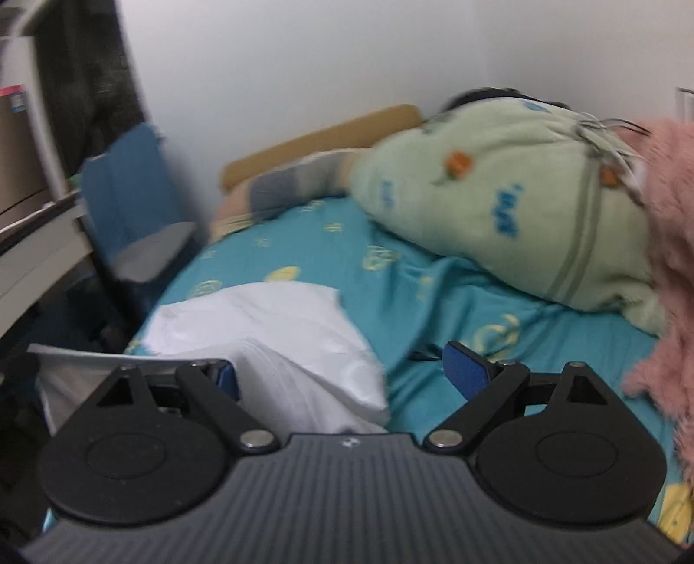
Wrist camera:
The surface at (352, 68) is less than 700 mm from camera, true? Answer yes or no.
no
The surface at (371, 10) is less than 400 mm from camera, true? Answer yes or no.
no
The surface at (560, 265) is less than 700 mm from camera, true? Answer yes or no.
yes
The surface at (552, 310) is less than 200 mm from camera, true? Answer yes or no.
no
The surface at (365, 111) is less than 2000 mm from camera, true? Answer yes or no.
yes
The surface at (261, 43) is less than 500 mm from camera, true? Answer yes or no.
no
